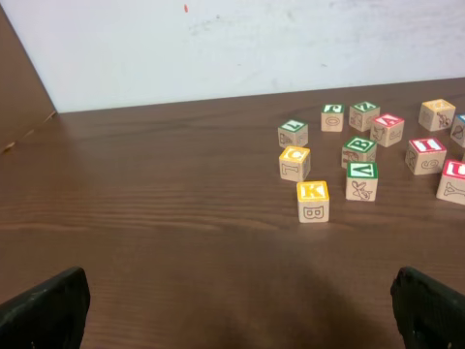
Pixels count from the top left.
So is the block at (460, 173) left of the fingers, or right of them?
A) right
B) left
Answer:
A) right
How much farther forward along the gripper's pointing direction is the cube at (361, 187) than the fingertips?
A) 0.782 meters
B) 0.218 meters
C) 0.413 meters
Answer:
B) 0.218 meters
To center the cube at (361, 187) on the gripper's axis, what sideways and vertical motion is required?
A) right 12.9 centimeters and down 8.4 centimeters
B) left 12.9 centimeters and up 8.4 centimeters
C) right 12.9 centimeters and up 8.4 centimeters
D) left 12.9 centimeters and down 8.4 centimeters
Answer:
A) right 12.9 centimeters and down 8.4 centimeters
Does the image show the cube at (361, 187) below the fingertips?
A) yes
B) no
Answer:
B) no
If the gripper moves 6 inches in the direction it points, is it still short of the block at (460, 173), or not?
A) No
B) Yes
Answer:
B) Yes
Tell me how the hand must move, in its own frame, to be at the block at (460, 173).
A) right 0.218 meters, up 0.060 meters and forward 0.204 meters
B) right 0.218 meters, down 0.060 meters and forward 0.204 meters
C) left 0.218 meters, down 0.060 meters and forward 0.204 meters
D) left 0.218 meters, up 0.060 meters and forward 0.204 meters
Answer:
B) right 0.218 meters, down 0.060 meters and forward 0.204 meters
